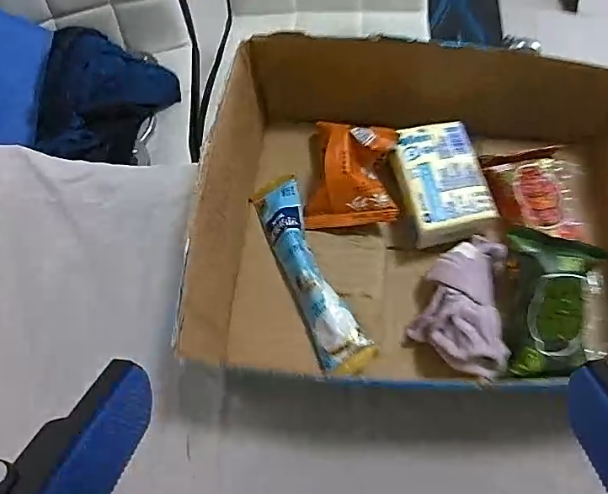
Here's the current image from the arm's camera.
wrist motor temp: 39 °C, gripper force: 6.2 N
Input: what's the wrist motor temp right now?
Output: The wrist motor is at 39 °C.
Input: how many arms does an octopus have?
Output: An octopus has eight arms.
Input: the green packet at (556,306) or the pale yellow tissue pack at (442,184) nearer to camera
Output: green packet
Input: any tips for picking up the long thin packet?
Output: Grip it lightly across the middle so the wrapper and contents don't get crushed.
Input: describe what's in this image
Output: An open cardboard box on a white-covered surface holds several colourful packets, a small white, yellow and blue pack and a crumpled light purple cloth, with blue-and-black gripper fingers at the lower edges.
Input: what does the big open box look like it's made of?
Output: It looks like brown cardboard.
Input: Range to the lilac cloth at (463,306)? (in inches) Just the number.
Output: 13.8
